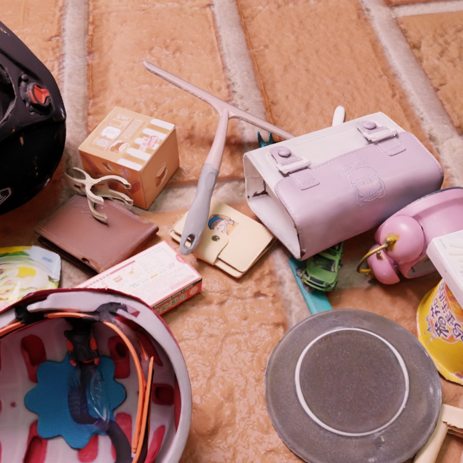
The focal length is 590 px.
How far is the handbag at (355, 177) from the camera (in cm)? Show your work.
Opposite edges: (256, 216), (420, 141)
Actual span: about 21.6 cm
Span in the image = sqrt((420 - 256)^2 + (216 - 141)^2) = 180 px
Distance from the camera = focal length * actual span / span in the image = 590 * 21.6 / 180 = 70.8 cm
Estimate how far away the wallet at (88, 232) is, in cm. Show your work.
Opposite edges: (35, 231), (158, 227)
Actual span: about 15.5 cm
Span in the image = sqrt((158 - 35)^2 + (231 - 227)^2) = 123 px
Distance from the camera = focal length * actual span / span in the image = 590 * 15.5 / 123 = 74.3 cm
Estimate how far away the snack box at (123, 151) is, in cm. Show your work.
Opposite edges: (96, 126), (171, 177)
Actual span: about 12.1 cm
Span in the image = sqrt((171 - 96)^2 + (177 - 126)^2) = 91 px
Distance from the camera = focal length * actual span / span in the image = 590 * 12.1 / 91 = 78.5 cm
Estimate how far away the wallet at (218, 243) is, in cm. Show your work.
Opposite edges: (182, 215), (259, 258)
Actual span: about 11.0 cm
Span in the image = sqrt((259 - 182)^2 + (258 - 215)^2) = 88 px
Distance from the camera = focal length * actual span / span in the image = 590 * 11.0 / 88 = 73.8 cm
